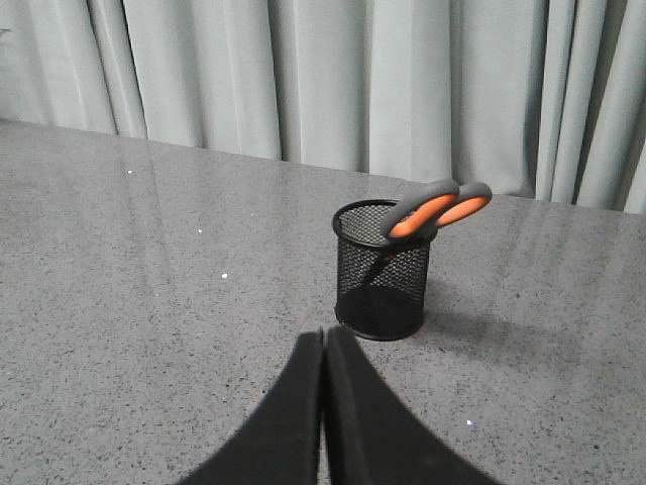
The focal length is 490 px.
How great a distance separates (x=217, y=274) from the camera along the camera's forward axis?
0.52 metres

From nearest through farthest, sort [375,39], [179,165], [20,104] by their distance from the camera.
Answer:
[375,39] < [179,165] < [20,104]

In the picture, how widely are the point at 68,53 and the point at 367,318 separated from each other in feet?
2.61

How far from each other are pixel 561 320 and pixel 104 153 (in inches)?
29.73

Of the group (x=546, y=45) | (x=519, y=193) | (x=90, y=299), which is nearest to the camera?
(x=90, y=299)

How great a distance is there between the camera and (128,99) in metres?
0.89

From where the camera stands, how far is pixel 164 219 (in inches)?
25.05

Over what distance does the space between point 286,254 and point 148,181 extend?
1.009ft

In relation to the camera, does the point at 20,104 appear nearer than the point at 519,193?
No

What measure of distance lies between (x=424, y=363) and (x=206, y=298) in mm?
217

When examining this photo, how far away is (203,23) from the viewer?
2.619 ft

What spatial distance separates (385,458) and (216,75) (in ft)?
2.75

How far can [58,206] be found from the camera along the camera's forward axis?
66.9cm

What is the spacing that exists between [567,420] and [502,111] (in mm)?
479

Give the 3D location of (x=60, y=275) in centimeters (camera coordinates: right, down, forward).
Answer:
(-27.8, 4.5, 51.9)

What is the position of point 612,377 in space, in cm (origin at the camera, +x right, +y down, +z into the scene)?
(22.4, 11.4, 39.2)

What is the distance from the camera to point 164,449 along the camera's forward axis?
332 millimetres

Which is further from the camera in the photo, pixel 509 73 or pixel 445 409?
pixel 509 73

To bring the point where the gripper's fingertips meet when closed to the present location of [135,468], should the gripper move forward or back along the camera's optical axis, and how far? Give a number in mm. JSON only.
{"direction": "forward", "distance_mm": 203}

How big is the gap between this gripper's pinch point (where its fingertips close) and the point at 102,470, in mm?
275

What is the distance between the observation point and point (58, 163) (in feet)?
2.67

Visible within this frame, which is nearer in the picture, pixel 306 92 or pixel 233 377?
pixel 233 377

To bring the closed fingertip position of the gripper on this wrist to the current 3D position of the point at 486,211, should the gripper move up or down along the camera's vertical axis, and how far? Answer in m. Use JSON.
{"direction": "up", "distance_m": 0.059}

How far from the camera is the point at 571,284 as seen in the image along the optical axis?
508mm

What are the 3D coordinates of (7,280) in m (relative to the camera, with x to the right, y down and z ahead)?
(-0.327, 0.050, 0.510)

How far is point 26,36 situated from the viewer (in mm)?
939

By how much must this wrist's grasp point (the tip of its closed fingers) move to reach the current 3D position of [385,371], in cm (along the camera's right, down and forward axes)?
(4.6, 8.0, 28.2)
